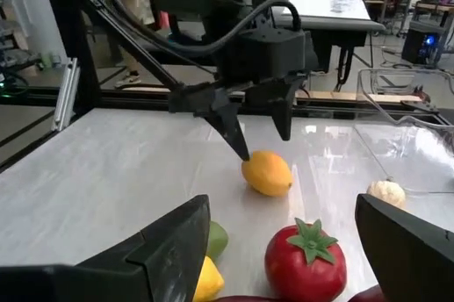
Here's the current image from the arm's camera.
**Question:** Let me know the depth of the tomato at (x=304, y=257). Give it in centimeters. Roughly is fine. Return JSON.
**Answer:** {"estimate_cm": 23}

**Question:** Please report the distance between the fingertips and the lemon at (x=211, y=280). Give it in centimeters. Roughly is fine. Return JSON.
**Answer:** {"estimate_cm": 16}

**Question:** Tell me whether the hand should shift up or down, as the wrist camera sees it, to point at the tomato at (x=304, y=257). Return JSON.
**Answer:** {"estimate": "down"}

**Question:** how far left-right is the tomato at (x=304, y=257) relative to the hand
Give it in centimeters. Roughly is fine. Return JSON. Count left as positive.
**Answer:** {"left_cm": -3}

